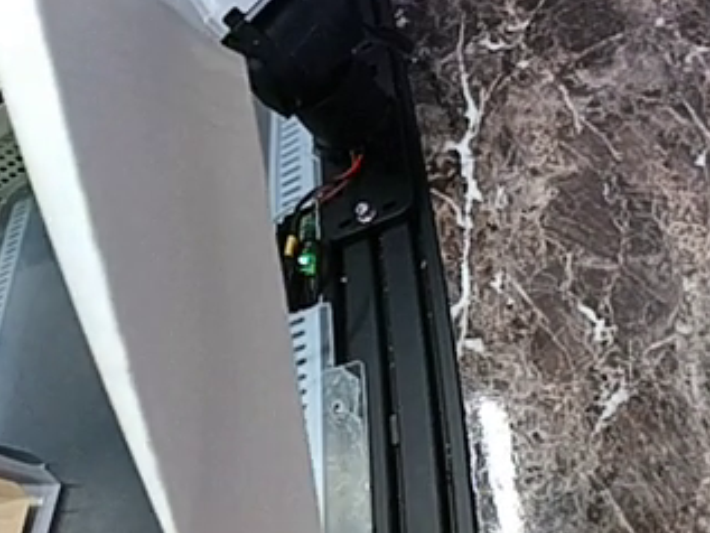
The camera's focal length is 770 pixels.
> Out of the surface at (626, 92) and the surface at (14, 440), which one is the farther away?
surface at (14, 440)
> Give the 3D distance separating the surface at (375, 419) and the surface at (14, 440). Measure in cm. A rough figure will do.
34
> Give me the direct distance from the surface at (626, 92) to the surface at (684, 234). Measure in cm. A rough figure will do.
12
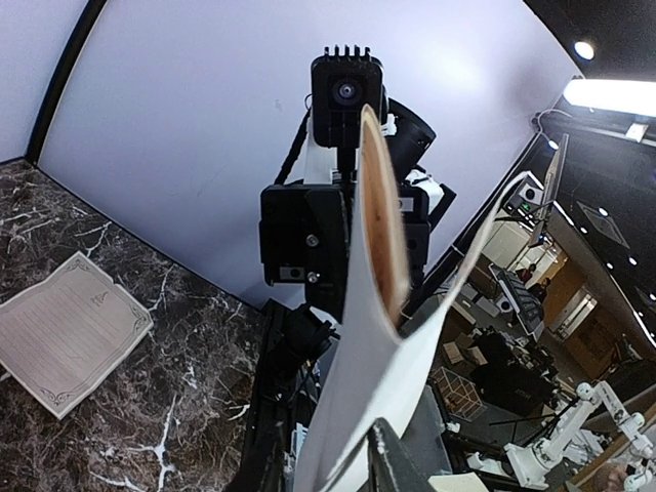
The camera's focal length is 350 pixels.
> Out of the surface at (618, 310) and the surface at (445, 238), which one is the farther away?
surface at (618, 310)
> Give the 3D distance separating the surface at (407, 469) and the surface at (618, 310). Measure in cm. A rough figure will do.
660
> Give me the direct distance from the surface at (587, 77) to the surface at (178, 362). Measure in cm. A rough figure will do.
87
